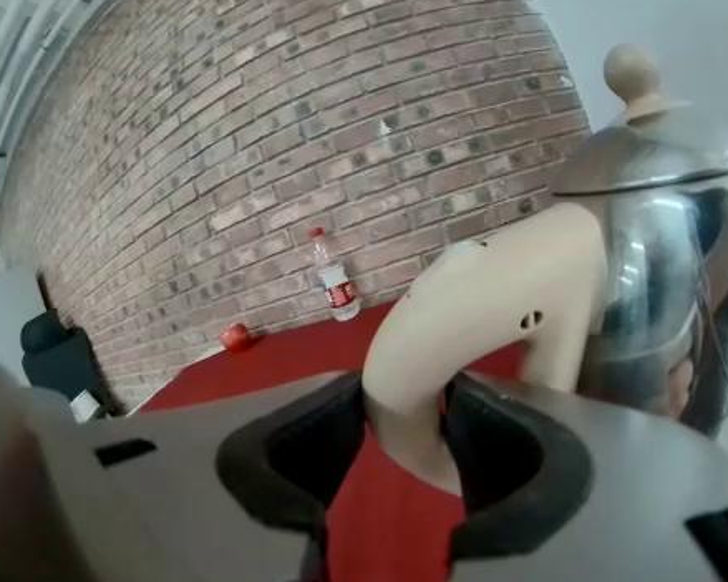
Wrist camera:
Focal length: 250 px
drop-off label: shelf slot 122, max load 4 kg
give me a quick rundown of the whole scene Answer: A gripper is around the cream handle of a shiny metal pot with a lid, over a red surface. A clear plastic bottle and a red apple-like object sit further back, near a brick wall. There's a black chair-like object off to the left.
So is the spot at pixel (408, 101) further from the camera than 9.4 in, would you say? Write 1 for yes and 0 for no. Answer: 1
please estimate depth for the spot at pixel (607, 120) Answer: Roughly 13.1 in.
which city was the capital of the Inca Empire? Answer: Cusco was the capital of the Inca Empire.
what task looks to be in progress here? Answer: gripping a metal pot by its handle
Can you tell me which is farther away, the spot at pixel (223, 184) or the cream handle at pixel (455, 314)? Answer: The spot at pixel (223, 184).
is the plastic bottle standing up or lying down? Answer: standing upright
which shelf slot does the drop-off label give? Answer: slot 122
